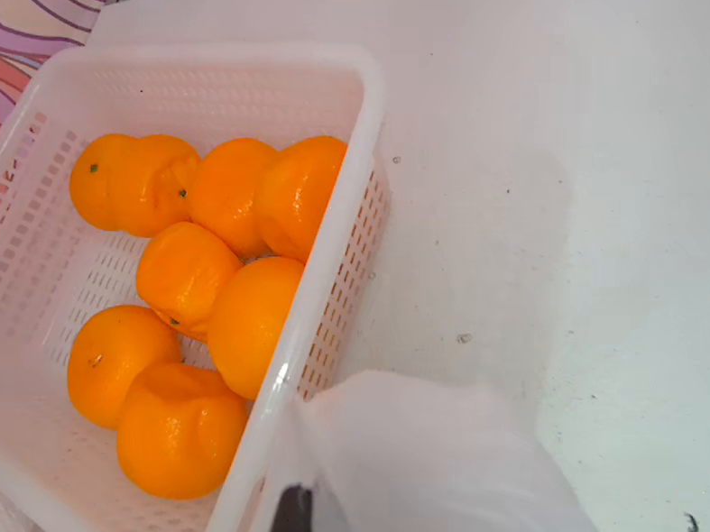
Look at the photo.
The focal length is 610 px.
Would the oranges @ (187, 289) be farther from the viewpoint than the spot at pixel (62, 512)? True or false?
True.
